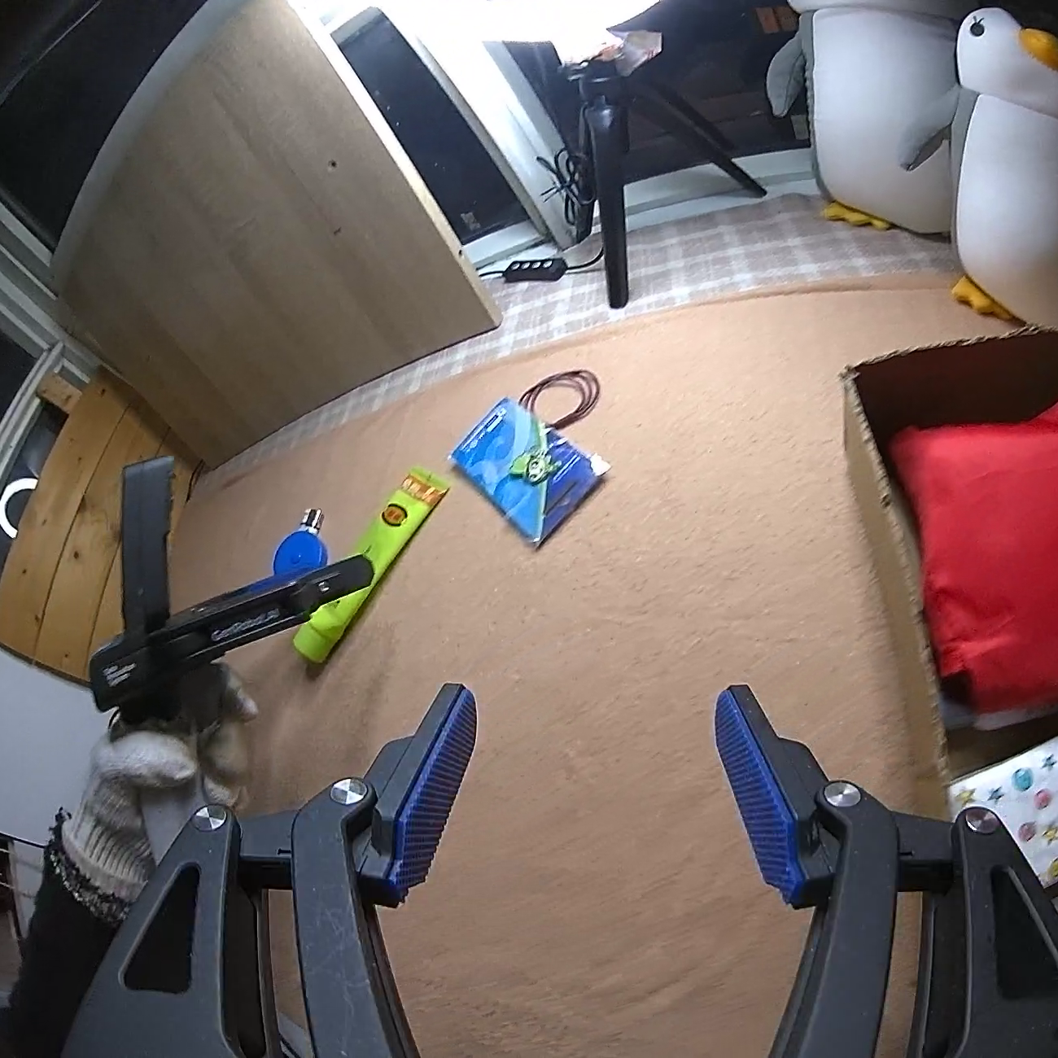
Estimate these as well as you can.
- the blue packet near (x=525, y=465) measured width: 2 inches
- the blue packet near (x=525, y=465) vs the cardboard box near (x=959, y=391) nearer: the cardboard box
